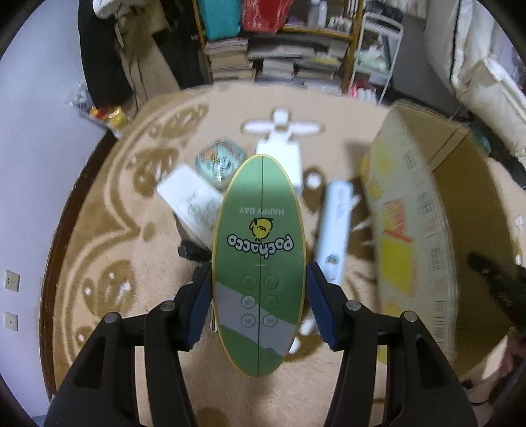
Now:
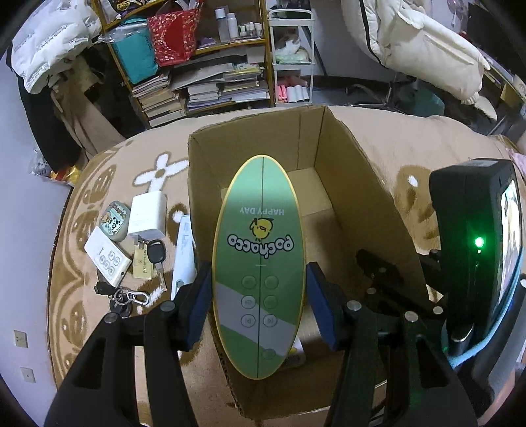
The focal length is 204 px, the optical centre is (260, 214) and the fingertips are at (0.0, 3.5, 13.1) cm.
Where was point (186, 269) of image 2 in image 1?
[341, 243]
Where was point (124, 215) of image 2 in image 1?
[238, 159]
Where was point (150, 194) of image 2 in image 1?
[281, 145]
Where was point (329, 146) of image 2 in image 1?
[462, 159]
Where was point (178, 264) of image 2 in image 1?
[331, 235]
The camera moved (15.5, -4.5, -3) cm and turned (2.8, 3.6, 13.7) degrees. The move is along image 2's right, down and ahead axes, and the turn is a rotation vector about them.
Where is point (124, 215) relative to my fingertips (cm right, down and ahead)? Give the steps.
Same point in image 1: (238, 159)
Lens distortion: too large to triangulate
Depth ≈ 25.5 cm
Right of the camera ≈ -20.4 cm
Down from the camera ≈ 0.1 cm
From the fingertips = (right, down, depth) − fingertips = (-20.4, 0.1, 25.5) − (0.0, 3.5, 13.1) = (-20.4, -3.4, 12.4) cm
Between the fingers? no
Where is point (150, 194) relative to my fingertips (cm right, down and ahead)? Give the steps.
Same point in image 1: (281, 145)
Lens distortion: too large to triangulate
Depth ≈ 25.9 cm
Right of the camera ≈ -15.7 cm
Down from the camera ≈ -2.9 cm
From the fingertips = (right, down, depth) − fingertips = (-15.7, -2.9, 25.9) − (0.0, 3.5, 13.1) = (-15.7, -6.4, 12.8) cm
Between the fingers? no
